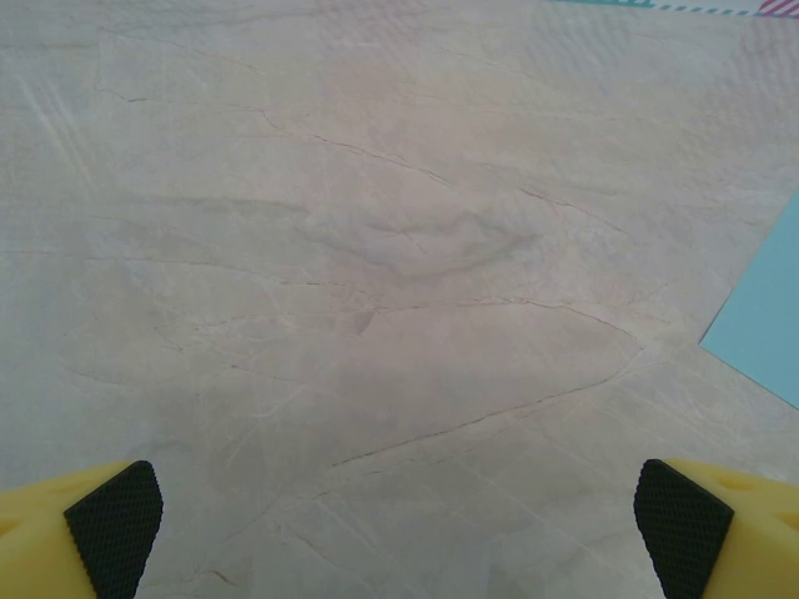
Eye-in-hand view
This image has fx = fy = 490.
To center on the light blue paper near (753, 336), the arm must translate right.
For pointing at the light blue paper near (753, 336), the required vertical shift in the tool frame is down.
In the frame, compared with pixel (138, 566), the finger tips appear higher.
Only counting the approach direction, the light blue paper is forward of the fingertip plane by 0.091 m.
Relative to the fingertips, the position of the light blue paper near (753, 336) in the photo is higher.
